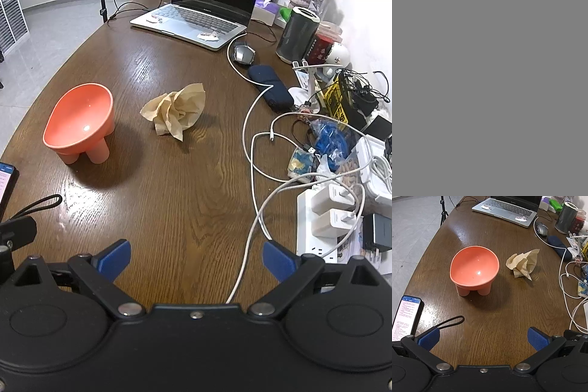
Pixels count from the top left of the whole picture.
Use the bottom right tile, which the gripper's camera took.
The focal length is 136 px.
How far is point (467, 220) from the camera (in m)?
0.604
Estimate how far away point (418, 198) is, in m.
2.451
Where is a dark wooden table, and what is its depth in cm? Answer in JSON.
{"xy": [498, 316], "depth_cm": 38.3}
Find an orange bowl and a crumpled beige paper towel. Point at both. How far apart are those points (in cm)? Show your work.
Orange bowl: pixel (474, 267), depth ≈ 39.9 cm
Crumpled beige paper towel: pixel (524, 263), depth ≈ 40.2 cm
Gap across the image ≈ 15.4 cm
Depth gap = 40.2 − 39.9 = 0.3 cm
Total distance = √(gap across the image² + depth gap²) = √(15.4² + 0.3²) = 15.4 cm
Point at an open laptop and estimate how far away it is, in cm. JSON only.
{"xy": [509, 202], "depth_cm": 70.0}
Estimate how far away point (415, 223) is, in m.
1.884
